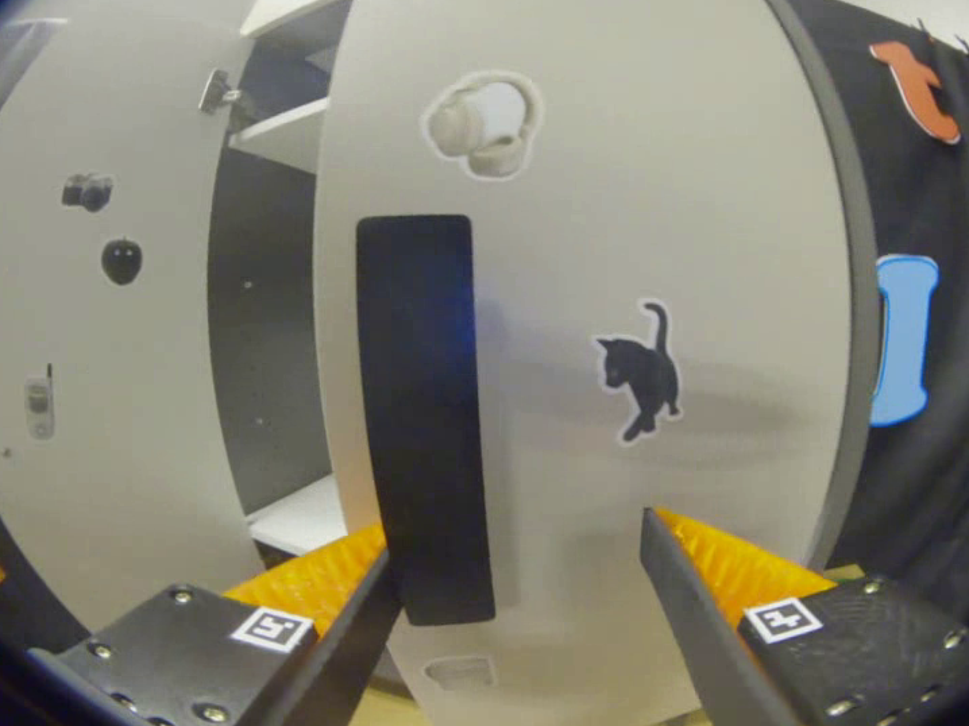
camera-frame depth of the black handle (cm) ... 10.9
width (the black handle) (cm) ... 3.0
